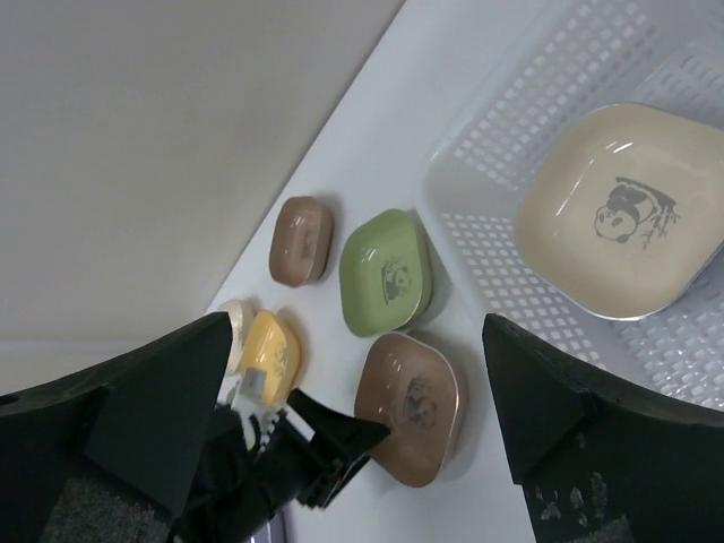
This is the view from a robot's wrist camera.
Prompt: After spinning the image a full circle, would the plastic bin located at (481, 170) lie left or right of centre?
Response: Right

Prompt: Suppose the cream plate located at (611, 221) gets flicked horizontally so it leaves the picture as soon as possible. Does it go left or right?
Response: Right

